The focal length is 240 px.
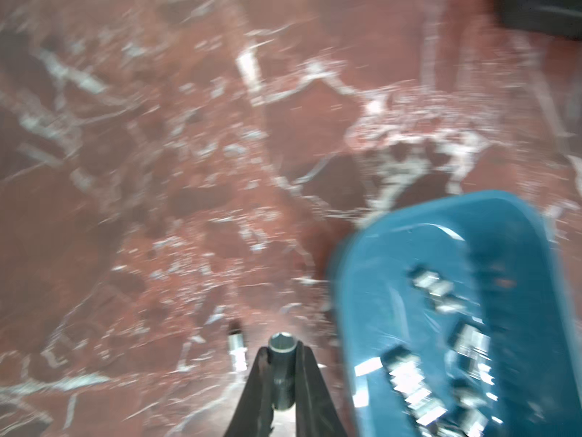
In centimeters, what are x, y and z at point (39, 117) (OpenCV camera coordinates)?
(-19.2, -7.2, 18.0)

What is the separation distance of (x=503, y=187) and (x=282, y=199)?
23.0 centimetres

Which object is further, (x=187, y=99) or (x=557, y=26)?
(x=557, y=26)

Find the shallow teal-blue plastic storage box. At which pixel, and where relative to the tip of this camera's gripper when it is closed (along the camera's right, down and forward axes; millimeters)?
(369,272), offset (72, -6, 125)

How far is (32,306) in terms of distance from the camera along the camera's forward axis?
172 millimetres

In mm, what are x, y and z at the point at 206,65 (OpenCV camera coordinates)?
(-72, -122, 206)

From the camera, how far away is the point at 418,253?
9.06 inches

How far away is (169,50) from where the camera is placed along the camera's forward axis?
20.1 cm

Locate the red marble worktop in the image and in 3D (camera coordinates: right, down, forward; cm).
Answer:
(124, 189), at (-13.1, -2.1, 18.8)

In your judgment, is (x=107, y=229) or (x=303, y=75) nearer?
(x=107, y=229)

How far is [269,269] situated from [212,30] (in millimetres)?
199

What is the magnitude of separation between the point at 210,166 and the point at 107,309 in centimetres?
12.8

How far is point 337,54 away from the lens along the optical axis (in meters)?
0.230

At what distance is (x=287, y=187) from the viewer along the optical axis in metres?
0.213

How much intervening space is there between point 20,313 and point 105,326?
0.188 ft

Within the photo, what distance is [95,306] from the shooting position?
180 millimetres

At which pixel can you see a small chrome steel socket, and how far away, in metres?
(281, 342), 0.092 metres

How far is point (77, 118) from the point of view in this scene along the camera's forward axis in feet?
0.606

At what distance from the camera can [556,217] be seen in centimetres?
26.8
